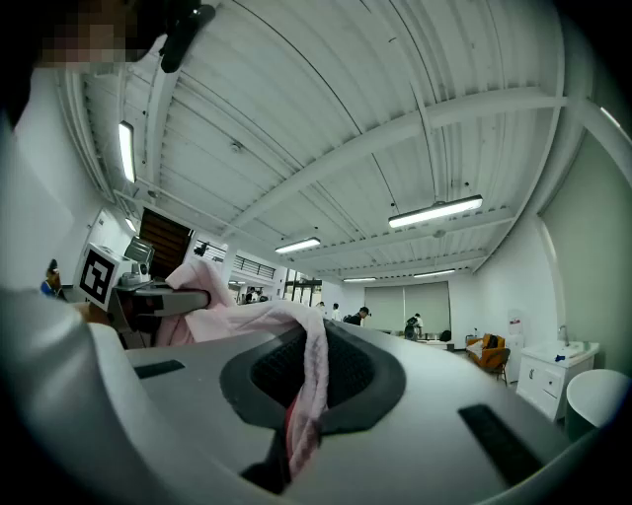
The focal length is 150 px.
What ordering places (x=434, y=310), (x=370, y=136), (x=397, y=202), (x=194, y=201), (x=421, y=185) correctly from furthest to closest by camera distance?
1. (x=434, y=310)
2. (x=194, y=201)
3. (x=397, y=202)
4. (x=421, y=185)
5. (x=370, y=136)

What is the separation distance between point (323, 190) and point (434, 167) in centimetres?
134.6

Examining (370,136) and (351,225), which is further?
(351,225)

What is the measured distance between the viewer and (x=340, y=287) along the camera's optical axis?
17.659ft

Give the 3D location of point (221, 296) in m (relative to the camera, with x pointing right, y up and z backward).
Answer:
(-0.134, -0.069, -0.183)

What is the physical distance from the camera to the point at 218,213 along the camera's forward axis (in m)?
2.765

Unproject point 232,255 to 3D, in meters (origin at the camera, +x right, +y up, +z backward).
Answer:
(-2.196, -0.228, -3.566)

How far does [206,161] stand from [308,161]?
1392mm

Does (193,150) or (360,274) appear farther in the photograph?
(360,274)

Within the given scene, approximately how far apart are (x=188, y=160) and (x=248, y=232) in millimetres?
2094

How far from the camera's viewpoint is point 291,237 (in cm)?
342.5

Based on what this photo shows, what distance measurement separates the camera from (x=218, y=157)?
153.0 cm

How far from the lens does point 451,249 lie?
291.0cm

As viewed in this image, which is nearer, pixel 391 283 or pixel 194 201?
pixel 194 201

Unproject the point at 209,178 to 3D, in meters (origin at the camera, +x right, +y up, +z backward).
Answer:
(-1.624, 1.046, -1.856)

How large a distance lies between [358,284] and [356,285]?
8.3cm

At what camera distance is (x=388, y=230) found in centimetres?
263.6

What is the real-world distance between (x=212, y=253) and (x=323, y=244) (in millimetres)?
3547

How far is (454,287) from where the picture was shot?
395.8 cm

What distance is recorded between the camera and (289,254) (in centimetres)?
435.8

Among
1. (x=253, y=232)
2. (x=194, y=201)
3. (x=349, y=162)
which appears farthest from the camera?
(x=253, y=232)

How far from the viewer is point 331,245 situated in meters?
3.551

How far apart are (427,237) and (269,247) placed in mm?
3638
